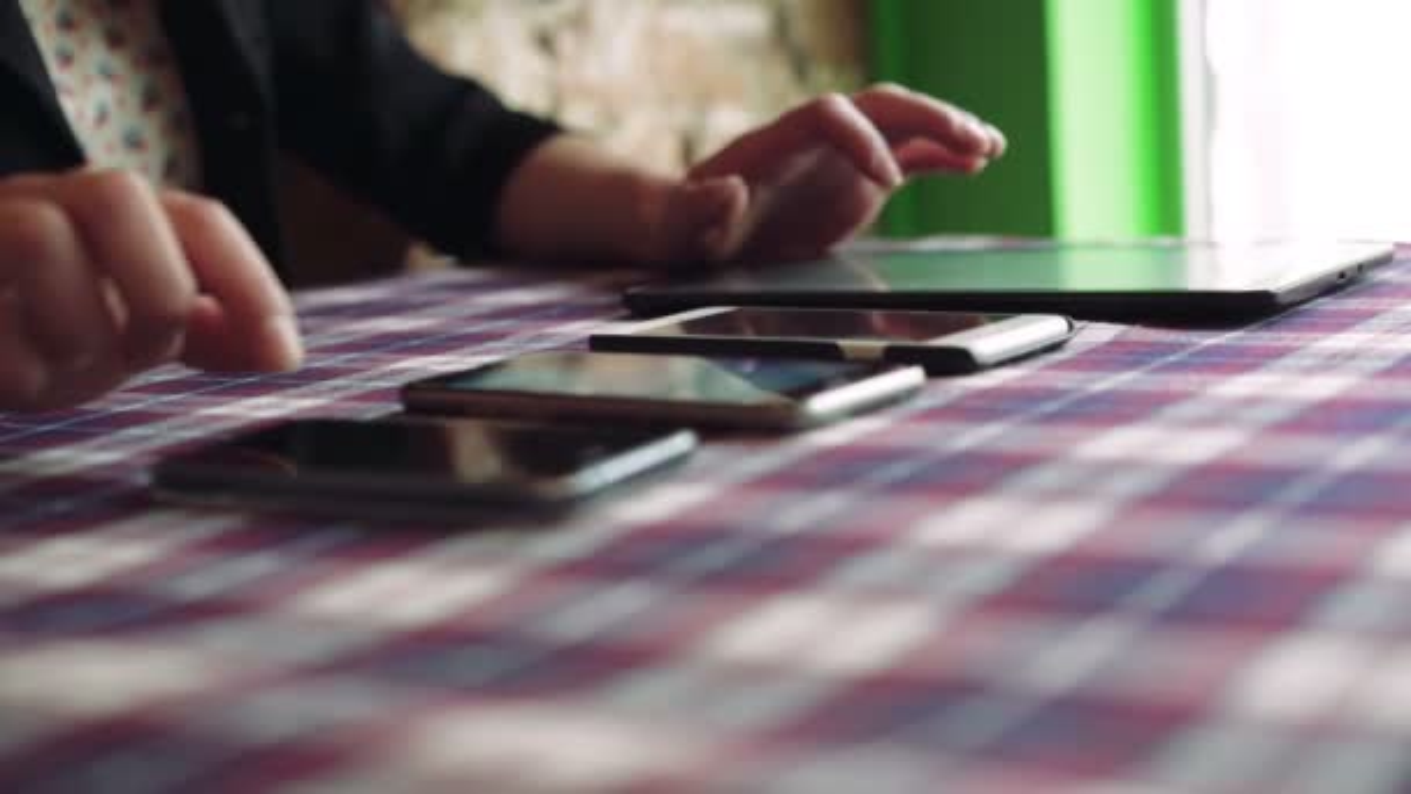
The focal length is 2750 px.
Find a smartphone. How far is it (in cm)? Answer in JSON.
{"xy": [416, 467], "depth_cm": 66.5}
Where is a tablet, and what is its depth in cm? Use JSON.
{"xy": [1036, 277], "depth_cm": 89.3}
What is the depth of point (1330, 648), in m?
0.58
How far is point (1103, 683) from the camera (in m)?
0.57
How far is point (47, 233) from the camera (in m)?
0.70
